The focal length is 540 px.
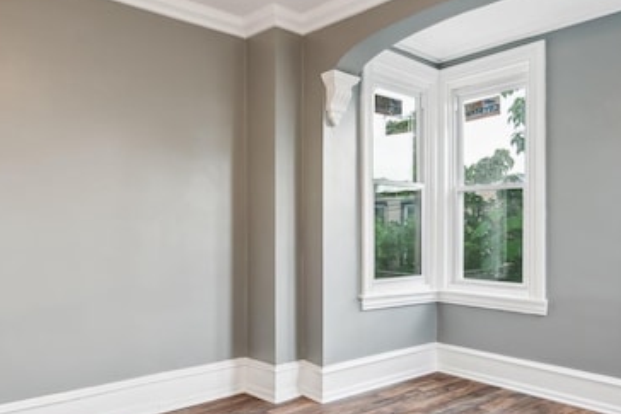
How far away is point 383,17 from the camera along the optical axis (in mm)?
3448

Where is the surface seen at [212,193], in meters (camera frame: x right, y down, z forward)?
(-0.69, -0.09, 3.90)

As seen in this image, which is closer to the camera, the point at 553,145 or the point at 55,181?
the point at 55,181

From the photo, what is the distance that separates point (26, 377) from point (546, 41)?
403 centimetres

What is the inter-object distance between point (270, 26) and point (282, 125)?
0.69 m

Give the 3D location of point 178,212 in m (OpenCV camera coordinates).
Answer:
(-0.89, 0.04, 3.73)

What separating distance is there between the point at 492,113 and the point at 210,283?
8.46 ft

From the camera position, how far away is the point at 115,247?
345 cm

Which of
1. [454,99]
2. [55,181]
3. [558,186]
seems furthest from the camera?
[454,99]

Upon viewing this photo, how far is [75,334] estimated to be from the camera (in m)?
3.28

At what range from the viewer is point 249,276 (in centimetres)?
404

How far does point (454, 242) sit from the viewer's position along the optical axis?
457cm

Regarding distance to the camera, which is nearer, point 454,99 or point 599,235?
point 599,235

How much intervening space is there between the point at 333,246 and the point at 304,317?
0.57 metres

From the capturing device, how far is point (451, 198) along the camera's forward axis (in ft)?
15.1

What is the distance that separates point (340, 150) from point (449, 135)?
116 centimetres

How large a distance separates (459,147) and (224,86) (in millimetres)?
2011

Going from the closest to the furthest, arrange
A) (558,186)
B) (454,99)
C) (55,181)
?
(55,181)
(558,186)
(454,99)

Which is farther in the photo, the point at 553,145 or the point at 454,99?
the point at 454,99

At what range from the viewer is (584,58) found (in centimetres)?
369

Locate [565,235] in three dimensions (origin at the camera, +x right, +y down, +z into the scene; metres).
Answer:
(1.82, 0.21, 3.77)

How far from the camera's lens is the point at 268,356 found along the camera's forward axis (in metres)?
3.86

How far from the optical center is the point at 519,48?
13.3 ft
